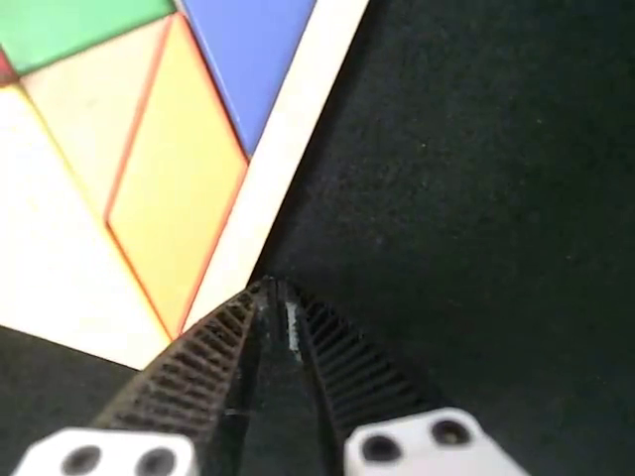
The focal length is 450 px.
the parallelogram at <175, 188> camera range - 5 inches
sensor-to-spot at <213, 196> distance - 5 inches
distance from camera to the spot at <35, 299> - 5 inches
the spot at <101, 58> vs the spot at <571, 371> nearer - the spot at <101, 58>
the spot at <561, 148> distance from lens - 5 inches
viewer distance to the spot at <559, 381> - 5 inches
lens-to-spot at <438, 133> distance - 4 inches
